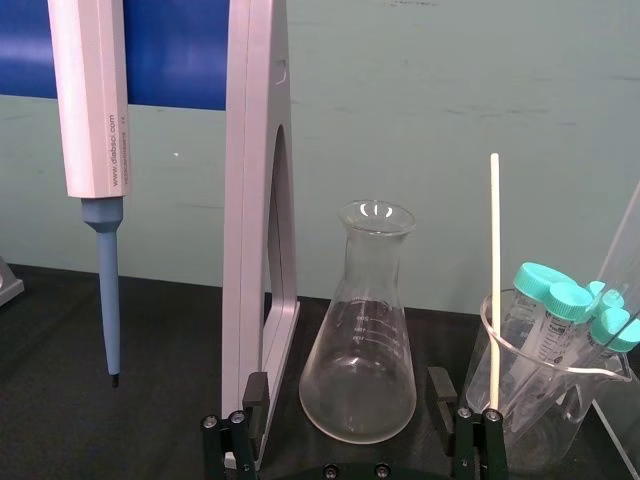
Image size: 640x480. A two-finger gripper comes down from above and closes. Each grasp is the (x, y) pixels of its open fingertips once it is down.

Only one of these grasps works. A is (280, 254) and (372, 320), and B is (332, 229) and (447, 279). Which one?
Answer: B

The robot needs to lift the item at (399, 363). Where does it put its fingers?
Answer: [[315, 266], [426, 280]]

